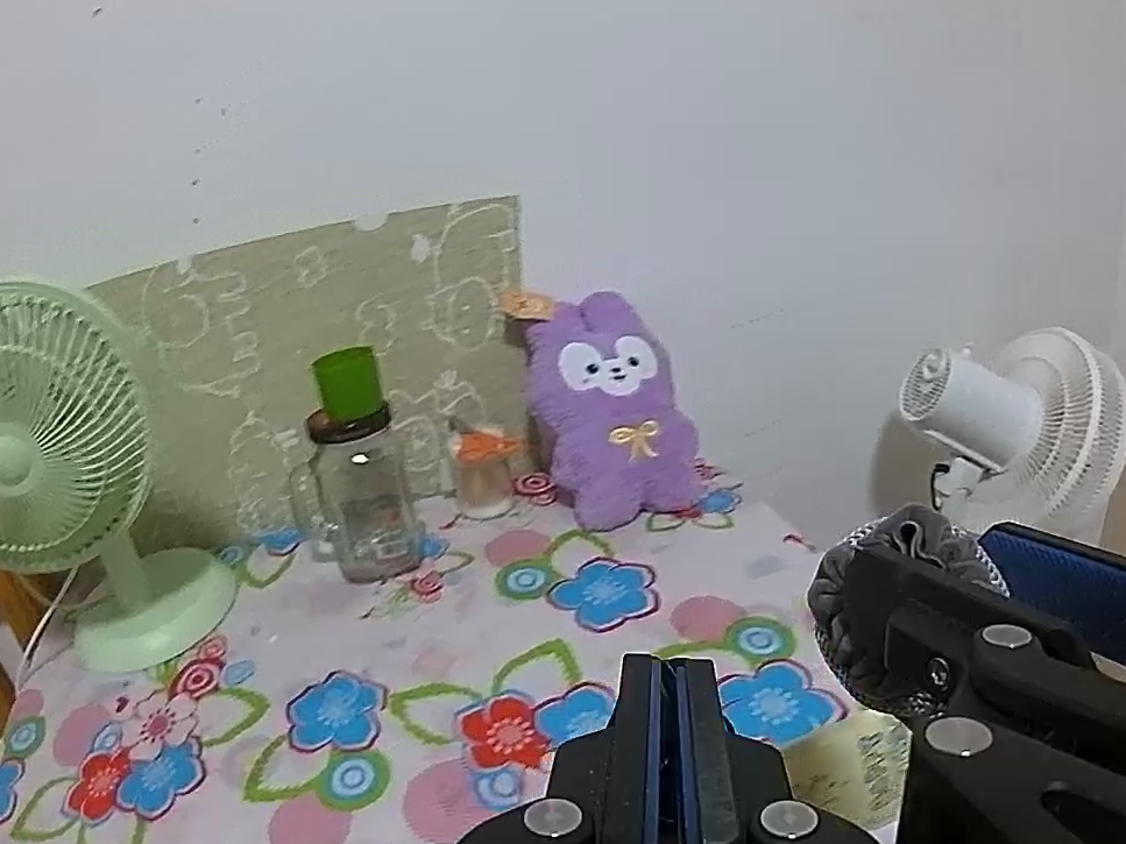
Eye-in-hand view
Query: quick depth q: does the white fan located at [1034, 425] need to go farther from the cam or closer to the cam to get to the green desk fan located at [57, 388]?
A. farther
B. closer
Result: B. closer
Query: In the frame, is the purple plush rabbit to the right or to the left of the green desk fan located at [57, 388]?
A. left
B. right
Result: B. right
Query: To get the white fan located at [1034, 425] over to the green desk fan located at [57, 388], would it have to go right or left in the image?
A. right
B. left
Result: B. left
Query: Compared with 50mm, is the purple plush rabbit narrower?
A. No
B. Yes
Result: A. No
